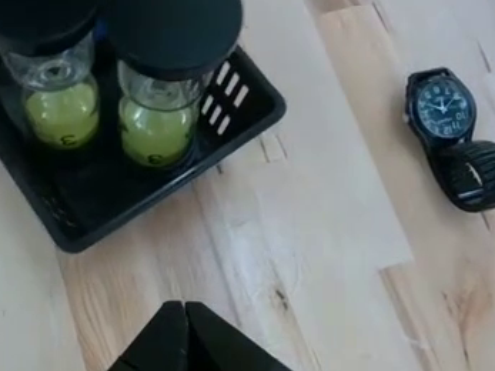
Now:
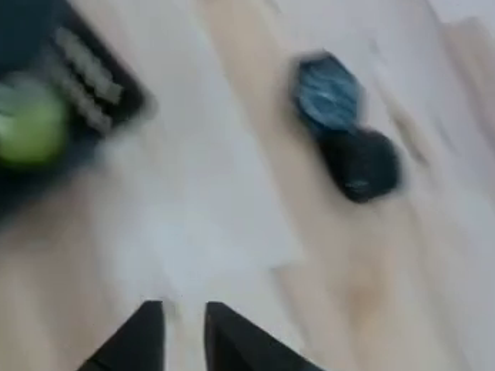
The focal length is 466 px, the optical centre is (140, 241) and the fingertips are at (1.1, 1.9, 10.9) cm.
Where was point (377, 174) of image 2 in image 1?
[494, 186]
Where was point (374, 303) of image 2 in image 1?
[482, 306]
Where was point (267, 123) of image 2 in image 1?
[377, 133]
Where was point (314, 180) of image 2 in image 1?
[423, 189]
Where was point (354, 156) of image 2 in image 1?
[467, 167]
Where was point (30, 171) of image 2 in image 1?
[163, 168]
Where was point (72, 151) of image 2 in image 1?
[199, 154]
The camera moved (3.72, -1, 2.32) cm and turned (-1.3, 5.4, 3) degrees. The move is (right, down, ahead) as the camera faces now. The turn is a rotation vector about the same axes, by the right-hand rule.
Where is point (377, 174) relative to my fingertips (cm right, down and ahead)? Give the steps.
Same point in image 1: (494, 186)
Lens distortion: small
Without the rotation = (494, 186) rotated by (1.3, -5.4, -3) degrees = (427, 163)
Disparity in x = 427 - 377 = 50 px
Pixels from centre = 427 - 140 = 287 px
Depth = (focal length · move right - pixels from centre · move ahead) / disparity = (466 · 3.72 - 287 · 2.32) / 50 = (1733.52 - 665.84) / 50 = 1067.68 / 50 = 21.4 cm
Right of the camera = (x - centre x) · depth / focal length = (377 - 140) · 21.4 / 466 = 10.9 cm
Down from the camera = (y - centre y) · depth / focal length = (174 - 241) · 21.4 / 466 = -3.1 cm
From the fingertips = (right, down, depth) - fingertips = (10.9, -3.1, 21.4) - (1.1, 1.9, 10.9) = (9.8, -5.0, 10.5) cm
If I closed now, would that point be between the fingertips? no
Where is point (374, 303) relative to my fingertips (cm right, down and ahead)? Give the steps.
Same point in image 1: (482, 306)
Lens distortion: small
Without the rotation = (482, 306) rotated by (1.3, -5.4, -3) degrees = (420, 276)
Disparity in x = 420 - 374 = 46 px
Pixels from centre = 420 - 140 = 280 px
Depth = (focal length · move right - pixels from centre · move ahead) / disparity = (466 · 3.72 - 280 · 2.32) / 46 = (1733.52 - 649.6) / 46 = 1083.92 / 46 = 23.6 cm
Right of the camera = (x - centre x) · depth / focal length = (374 - 140) · 23.6 / 466 = 11.9 cm
Down from the camera = (y - centre y) · depth / focal length = (303 - 241) · 23.6 / 466 = 3.1 cm
From the fingertips = (right, down, depth) - fingertips = (11.9, 3.1, 23.6) - (1.1, 1.9, 10.9) = (10.8, 1.2, 12.7) cm
If I closed now, would that point be between the fingertips? no
